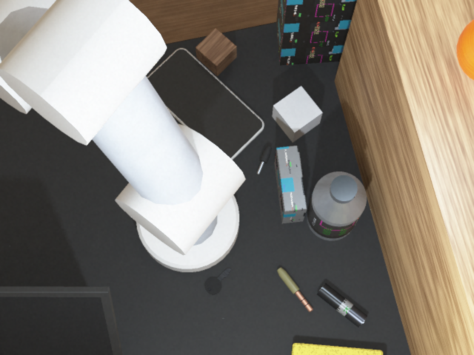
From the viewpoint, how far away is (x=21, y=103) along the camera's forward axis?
35.13 inches

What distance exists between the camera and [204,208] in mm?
971

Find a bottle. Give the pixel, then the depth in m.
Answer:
(335,205), 1.051 m

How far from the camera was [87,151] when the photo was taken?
1201 mm

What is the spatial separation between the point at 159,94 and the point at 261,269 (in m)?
0.265

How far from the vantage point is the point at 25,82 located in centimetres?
72.7

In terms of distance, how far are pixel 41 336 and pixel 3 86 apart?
1.007ft

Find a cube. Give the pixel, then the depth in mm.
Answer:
[216,52], 1195 mm

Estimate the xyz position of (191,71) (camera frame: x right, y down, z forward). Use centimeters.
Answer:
(-6.0, -14.0, 122.0)

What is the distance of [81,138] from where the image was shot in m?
0.773

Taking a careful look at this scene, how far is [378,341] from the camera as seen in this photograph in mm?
1140

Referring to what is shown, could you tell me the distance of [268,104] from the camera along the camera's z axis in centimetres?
121.7

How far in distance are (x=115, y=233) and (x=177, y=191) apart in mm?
263

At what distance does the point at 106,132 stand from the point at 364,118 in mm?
382

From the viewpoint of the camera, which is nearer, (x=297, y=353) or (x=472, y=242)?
(x=472, y=242)

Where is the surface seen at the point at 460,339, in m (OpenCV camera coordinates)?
(0.213, 0.155, 0.885)

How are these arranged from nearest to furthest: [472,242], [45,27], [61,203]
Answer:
[45,27] < [472,242] < [61,203]

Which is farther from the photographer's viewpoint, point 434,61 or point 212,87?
point 212,87

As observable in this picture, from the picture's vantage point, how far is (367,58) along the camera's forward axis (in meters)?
1.000
